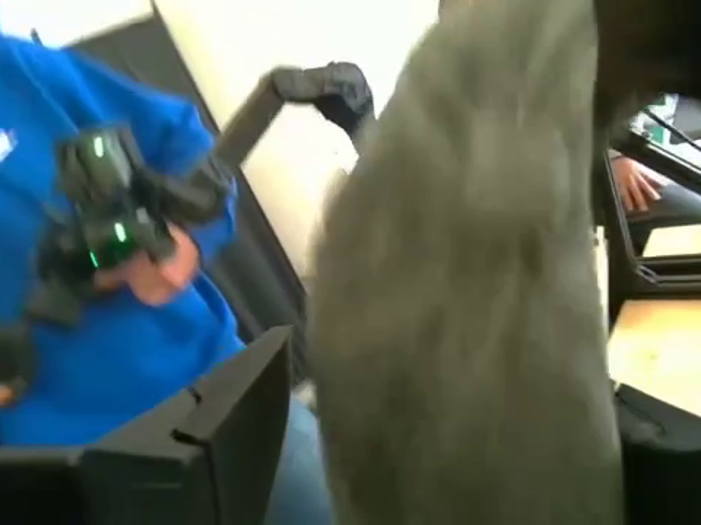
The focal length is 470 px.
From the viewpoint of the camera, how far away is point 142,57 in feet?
6.201

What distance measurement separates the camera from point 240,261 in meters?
2.318

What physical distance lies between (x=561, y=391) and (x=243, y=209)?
7.616 feet

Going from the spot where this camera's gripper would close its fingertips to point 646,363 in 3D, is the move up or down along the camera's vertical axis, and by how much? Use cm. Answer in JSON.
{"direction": "down", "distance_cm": 9.2}

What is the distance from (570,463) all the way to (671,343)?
568 mm

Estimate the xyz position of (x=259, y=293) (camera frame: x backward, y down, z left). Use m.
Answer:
(-2.386, 0.158, 0.459)

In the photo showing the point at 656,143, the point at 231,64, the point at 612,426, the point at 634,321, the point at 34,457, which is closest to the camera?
the point at 34,457

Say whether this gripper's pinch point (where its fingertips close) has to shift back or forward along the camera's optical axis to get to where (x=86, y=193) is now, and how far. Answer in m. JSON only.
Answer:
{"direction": "forward", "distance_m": 0.414}

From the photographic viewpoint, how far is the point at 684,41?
0.123m

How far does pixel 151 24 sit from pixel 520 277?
2.220 m

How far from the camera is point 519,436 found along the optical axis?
6.3cm

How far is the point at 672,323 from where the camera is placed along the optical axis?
1.803ft

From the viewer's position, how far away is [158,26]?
1897 mm

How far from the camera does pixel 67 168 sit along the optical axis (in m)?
0.519

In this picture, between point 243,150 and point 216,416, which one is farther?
point 243,150

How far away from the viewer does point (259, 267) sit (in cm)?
237.4

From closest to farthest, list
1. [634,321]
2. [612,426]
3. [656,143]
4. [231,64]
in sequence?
[612,426] → [656,143] → [634,321] → [231,64]

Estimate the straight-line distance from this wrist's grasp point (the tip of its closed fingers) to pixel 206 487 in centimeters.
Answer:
6.0

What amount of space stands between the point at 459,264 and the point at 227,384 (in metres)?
0.040

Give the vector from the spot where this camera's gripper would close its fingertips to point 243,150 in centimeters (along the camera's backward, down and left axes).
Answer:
(-50.0, -16.3, 14.8)

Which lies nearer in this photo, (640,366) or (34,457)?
(34,457)

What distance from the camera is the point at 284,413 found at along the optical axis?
9.5 centimetres

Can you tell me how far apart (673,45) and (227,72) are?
2.194 meters

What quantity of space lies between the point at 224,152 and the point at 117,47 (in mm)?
1626

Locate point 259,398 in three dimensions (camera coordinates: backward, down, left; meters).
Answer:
(-0.078, 0.022, 0.015)

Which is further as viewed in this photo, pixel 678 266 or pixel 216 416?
pixel 678 266

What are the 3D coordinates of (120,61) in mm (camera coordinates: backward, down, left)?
(-1864, -798, 914)
